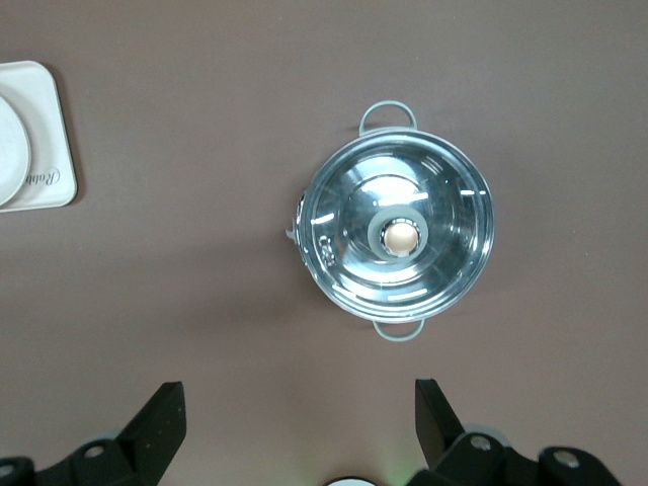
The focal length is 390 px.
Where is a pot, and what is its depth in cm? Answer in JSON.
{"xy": [392, 232], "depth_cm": 42.5}
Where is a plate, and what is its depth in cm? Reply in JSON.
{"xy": [14, 141], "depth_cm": 61.6}
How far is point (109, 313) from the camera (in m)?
0.67
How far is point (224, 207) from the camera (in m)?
0.62
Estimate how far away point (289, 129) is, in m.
0.59
